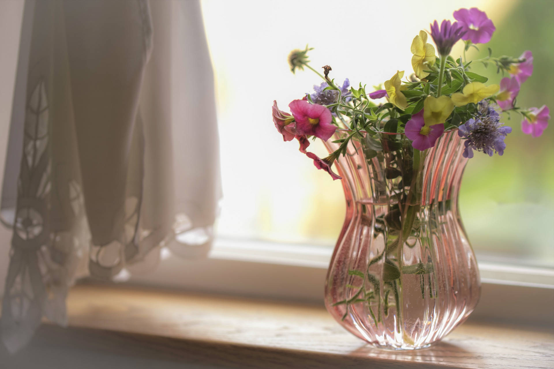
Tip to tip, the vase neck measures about 0.090 meters.
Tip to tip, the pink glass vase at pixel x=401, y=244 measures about 0.155 meters.
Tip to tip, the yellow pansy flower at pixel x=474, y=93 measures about 0.032 meters.
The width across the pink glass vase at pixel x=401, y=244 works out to 0.098 meters.
